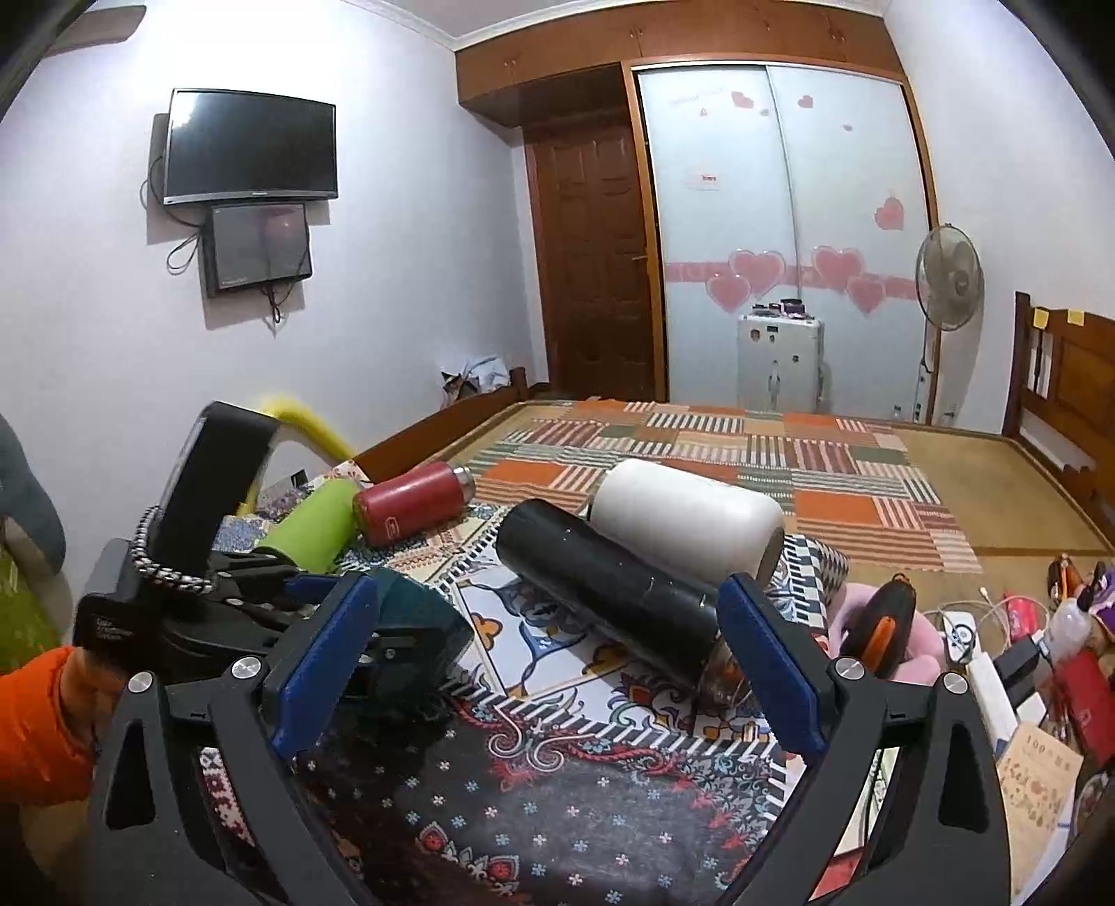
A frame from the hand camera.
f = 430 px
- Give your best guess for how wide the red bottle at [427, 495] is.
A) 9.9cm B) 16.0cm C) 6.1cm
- C
